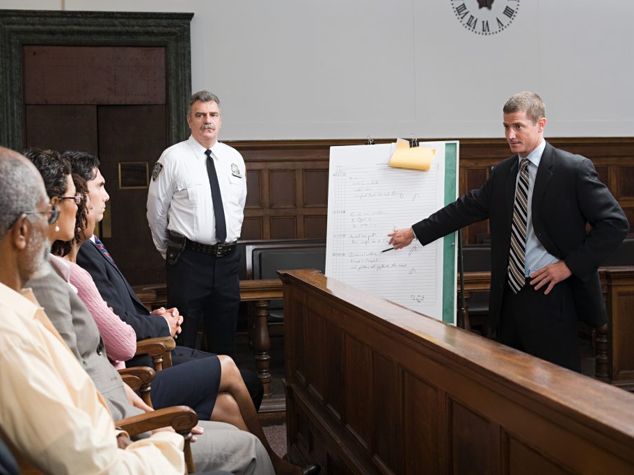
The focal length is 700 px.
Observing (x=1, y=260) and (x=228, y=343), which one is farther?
(x=228, y=343)

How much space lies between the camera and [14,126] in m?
6.81

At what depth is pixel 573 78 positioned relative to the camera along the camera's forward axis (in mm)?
7502

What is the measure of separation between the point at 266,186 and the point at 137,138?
1402 millimetres

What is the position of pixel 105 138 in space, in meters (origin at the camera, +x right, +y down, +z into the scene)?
(-2.15, -1.01, 7.09)

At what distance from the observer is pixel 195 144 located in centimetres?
430

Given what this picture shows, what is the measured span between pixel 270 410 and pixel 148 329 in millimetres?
1482

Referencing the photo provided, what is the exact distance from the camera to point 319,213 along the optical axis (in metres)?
7.44

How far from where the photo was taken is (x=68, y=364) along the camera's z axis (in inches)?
51.7

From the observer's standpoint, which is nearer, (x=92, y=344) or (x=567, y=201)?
(x=92, y=344)

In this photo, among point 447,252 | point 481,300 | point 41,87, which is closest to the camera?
point 447,252

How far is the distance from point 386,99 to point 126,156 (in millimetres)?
2745

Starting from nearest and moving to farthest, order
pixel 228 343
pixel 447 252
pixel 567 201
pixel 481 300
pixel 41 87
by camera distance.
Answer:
pixel 567 201 → pixel 447 252 → pixel 228 343 → pixel 481 300 → pixel 41 87

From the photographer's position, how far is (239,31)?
711 centimetres

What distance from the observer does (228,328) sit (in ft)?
13.6

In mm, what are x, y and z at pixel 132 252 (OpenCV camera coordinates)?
(-1876, 156, 7099)

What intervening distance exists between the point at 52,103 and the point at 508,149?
4.70 meters

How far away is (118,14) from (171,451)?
620cm

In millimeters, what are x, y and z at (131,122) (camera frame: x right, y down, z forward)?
(-1887, -1166, 7087)

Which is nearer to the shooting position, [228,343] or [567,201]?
[567,201]

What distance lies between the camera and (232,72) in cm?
711

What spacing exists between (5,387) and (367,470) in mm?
1447

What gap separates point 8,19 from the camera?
6.73 metres
